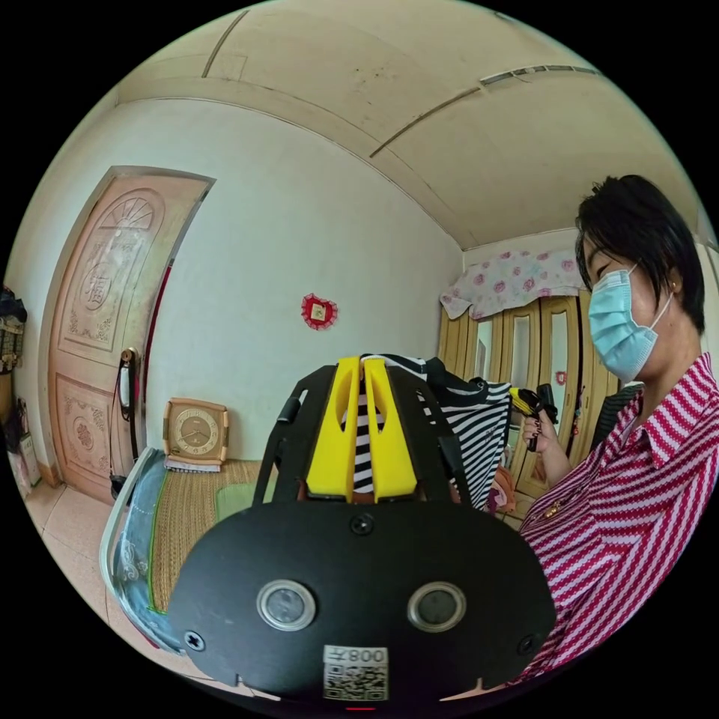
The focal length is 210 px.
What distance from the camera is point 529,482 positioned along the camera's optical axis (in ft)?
5.123

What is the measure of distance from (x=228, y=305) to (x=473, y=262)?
378.6 cm

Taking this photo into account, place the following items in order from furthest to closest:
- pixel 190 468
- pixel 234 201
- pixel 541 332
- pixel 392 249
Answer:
1. pixel 392 249
2. pixel 541 332
3. pixel 234 201
4. pixel 190 468

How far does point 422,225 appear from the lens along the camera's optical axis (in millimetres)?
2627

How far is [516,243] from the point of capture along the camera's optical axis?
257.8 cm

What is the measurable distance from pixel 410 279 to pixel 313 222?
53.40 inches

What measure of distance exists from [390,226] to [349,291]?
1.148 meters

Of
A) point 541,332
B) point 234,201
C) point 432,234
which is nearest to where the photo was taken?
point 234,201

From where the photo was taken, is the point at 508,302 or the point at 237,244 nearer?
the point at 237,244

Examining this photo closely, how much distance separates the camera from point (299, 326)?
167.3cm

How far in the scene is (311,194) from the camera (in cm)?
161.7

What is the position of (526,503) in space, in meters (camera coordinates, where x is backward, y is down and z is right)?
(-1.469, 1.394, 1.674)

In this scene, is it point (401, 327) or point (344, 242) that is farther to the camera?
point (401, 327)

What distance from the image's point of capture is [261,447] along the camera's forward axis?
150.2 centimetres

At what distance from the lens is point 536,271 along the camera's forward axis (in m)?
1.654

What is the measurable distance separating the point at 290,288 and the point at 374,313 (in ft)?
2.970

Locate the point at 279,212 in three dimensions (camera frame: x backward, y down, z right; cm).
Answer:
(-147.0, -135.7, -73.1)

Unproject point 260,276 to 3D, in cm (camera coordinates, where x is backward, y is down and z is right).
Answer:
(-144.8, -70.6, -80.5)

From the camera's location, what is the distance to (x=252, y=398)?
4.796 ft

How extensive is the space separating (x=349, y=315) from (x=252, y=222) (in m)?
1.214

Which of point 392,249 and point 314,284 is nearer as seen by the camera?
point 314,284

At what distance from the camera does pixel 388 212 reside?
7.274ft

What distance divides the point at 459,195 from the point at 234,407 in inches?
142.91
